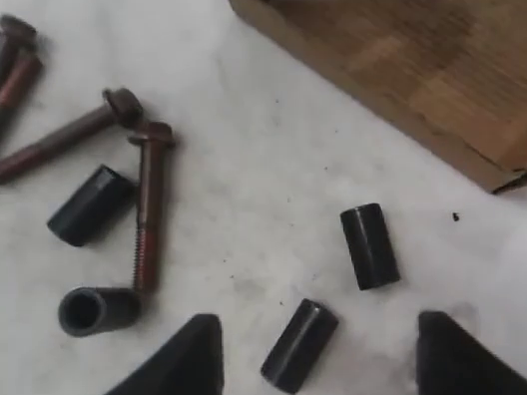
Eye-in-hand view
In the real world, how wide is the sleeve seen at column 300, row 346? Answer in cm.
Somewhere near 1.8 centimeters.
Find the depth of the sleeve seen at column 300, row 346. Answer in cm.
Looks like 19.7 centimeters.
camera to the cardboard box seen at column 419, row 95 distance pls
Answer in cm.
The camera is 22.8 centimeters from the cardboard box seen at column 419, row 95.
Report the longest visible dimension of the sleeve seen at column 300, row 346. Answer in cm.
Best guess, 3.6 centimeters.
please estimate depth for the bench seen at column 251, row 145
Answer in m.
Depth: 0.227 meters.
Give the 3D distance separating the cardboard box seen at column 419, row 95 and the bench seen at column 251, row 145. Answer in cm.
Around 8.2 centimeters, point to point.
